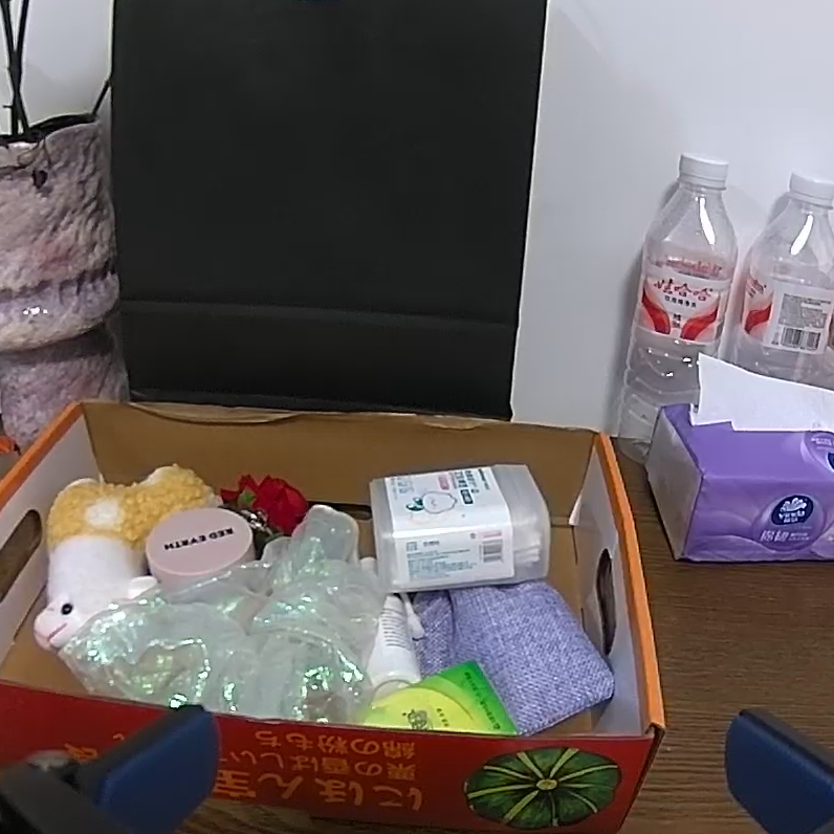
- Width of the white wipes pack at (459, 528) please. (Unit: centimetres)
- About 8.2 cm.
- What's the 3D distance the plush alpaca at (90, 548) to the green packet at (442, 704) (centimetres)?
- Close to 19.6 cm.
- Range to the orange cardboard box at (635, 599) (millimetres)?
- Looks like 324 mm.
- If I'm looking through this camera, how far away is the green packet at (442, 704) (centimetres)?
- That's 32.5 cm.
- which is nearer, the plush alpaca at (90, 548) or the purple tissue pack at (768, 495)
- The plush alpaca.
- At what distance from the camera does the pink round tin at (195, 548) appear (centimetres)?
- Depth: 36.7 cm.
